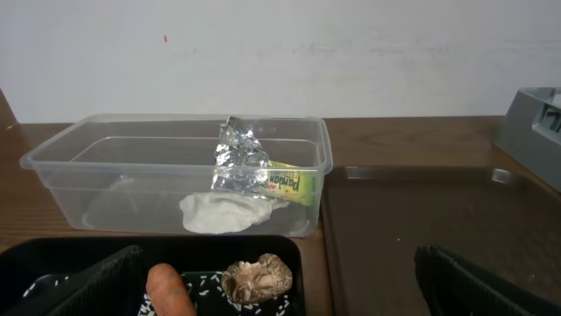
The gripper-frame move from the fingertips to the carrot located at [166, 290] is 9.6 cm left, 13.1 cm down and 9.3 cm forward.
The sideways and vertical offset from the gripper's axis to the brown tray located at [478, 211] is 24.9 cm right and 14.6 cm down.
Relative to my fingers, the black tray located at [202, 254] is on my left.
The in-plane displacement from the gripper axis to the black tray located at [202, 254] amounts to 7.9 cm left and 13.6 cm down.
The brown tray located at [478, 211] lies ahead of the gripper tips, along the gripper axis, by 22.3 cm.
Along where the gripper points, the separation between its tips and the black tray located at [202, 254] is 13.8 cm.
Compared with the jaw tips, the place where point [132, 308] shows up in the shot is lower.
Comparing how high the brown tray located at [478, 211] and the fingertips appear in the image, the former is higher.
